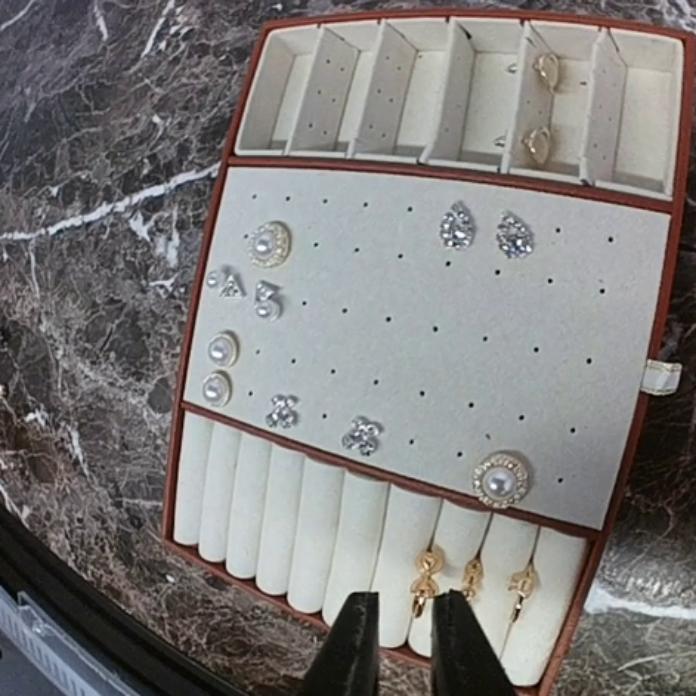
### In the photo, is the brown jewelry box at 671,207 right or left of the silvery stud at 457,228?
right

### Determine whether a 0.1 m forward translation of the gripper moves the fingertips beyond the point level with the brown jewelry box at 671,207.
yep

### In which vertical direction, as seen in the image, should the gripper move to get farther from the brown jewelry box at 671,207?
down

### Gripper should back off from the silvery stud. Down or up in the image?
down

